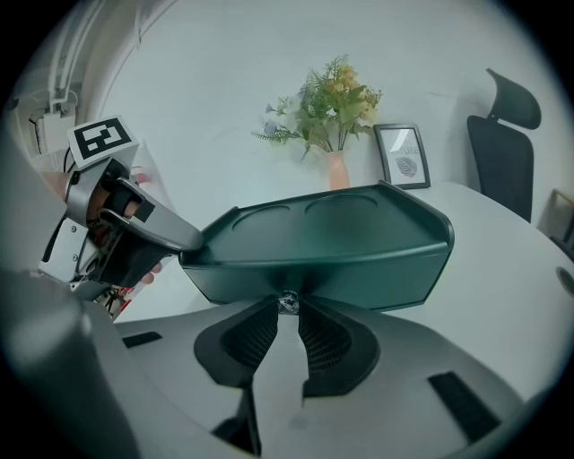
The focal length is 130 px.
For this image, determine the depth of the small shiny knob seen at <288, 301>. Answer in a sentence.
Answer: The distance from the camera to the small shiny knob seen at <288, 301> is 10.3 cm.
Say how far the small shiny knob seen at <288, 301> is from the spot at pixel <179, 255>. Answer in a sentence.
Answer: From the small shiny knob seen at <288, 301> to the spot at pixel <179, 255> it is 12.2 cm.
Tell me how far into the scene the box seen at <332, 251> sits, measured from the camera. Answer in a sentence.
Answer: Along the camera's viewing axis, the box seen at <332, 251> is 8.7 cm out.
